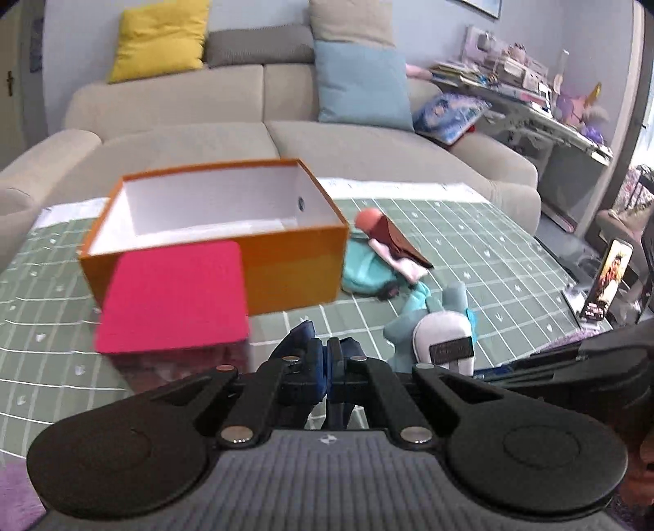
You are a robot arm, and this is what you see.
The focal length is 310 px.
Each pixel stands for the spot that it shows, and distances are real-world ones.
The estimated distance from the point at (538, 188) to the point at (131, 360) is 267.6 cm.
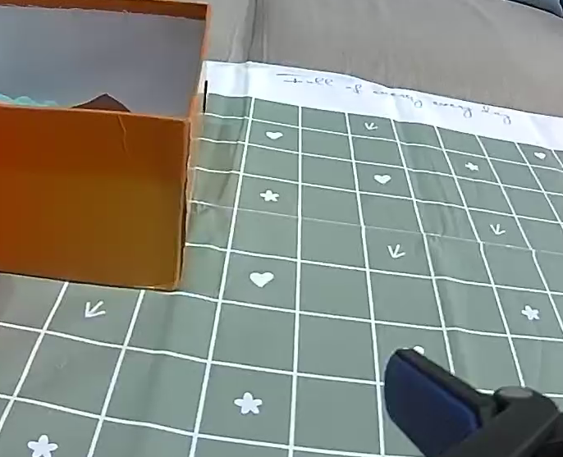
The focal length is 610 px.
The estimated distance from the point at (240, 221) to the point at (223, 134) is 13.0 cm.
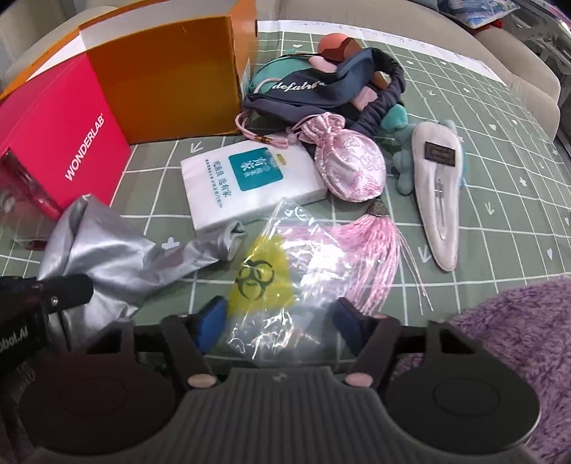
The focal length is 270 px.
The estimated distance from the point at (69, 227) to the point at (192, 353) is 12.6 cm.
